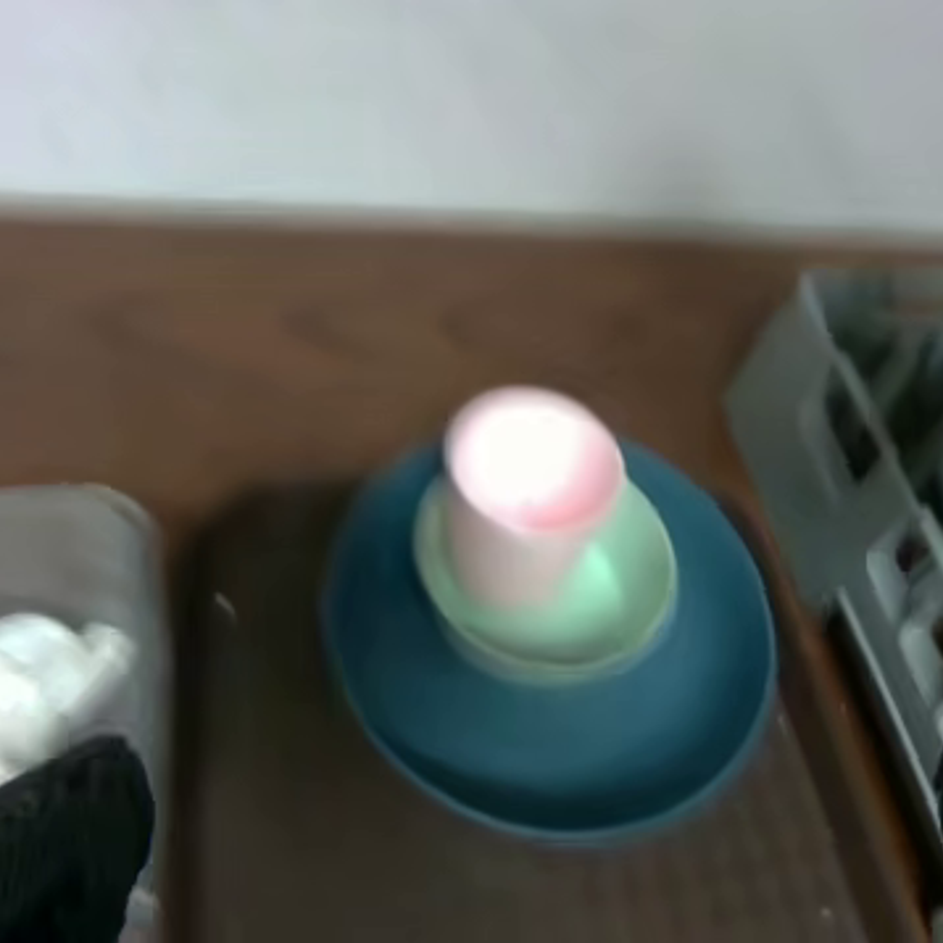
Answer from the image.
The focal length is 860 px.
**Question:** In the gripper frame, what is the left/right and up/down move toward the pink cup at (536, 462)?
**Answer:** 1 millimetre left; 91 millimetres down

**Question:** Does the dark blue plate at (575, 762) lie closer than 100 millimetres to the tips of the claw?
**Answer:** No

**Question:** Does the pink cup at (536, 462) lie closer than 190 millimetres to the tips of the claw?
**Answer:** No

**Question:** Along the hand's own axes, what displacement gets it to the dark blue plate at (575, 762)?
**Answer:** 17 millimetres right; 211 millimetres down; 216 millimetres forward

